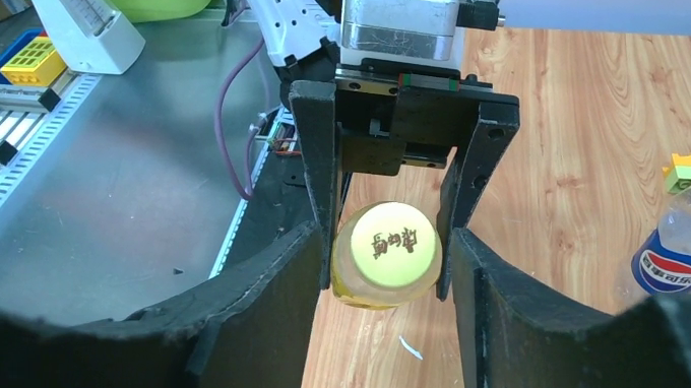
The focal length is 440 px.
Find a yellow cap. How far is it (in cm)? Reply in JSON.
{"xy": [392, 240], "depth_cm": 14.7}
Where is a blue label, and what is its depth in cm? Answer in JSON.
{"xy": [668, 270], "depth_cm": 37.0}
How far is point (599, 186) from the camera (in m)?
0.56
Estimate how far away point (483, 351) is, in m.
0.08
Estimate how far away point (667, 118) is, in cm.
61.3
